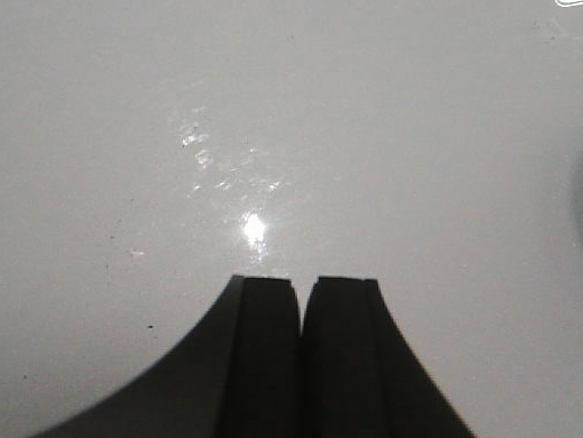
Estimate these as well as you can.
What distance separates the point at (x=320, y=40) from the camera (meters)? About 0.442 m from the camera.
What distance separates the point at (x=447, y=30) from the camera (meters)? About 0.433 m from the camera.
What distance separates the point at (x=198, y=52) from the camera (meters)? About 0.450 m from the camera.
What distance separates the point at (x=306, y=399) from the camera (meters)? About 0.083 m from the camera.
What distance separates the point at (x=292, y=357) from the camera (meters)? About 0.089 m from the camera.
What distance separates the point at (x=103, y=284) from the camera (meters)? About 0.354 m from the camera.
